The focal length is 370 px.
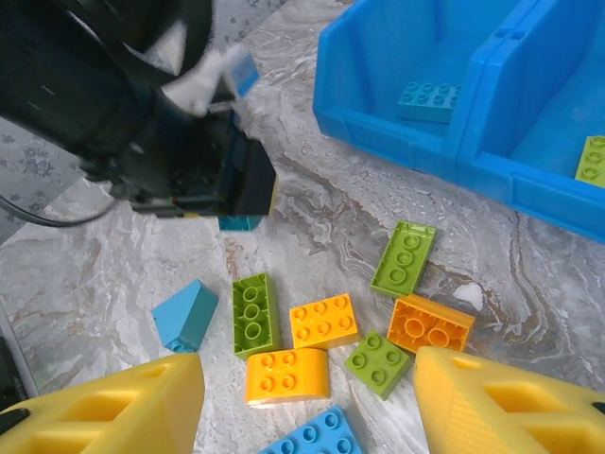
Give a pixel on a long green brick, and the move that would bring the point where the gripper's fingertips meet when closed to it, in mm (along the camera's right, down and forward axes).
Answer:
(253, 313), offset (-42, 35, 207)

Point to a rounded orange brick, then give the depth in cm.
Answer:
(285, 374), 25.8 cm

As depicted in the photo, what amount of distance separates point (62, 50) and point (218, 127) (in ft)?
0.286

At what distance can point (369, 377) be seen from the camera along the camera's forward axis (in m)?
0.240

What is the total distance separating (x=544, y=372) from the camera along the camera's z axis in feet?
0.744

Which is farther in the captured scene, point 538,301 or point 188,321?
point 188,321

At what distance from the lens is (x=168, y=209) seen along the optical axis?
0.238 meters

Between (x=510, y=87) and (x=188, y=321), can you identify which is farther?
(x=188, y=321)

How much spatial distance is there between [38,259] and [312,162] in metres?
0.363

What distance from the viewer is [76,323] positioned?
374mm

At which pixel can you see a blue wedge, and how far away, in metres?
[187, 315], 0.297 metres

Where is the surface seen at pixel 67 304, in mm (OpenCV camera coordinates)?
(-255, 83, 394)

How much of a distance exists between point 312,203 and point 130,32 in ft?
0.775

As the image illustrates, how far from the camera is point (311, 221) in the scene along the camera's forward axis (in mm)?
353

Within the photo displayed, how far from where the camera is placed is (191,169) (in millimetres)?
220

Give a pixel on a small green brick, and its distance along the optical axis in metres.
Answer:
(378, 361), 0.243 metres

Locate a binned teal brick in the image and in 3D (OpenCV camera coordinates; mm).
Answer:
(430, 99), at (125, -126, 363)

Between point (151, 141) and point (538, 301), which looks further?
point (538, 301)

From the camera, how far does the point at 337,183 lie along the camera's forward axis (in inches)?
14.60

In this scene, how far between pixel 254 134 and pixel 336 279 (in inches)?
9.30

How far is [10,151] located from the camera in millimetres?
512

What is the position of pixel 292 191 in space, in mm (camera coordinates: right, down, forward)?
(-12, -37, 384)
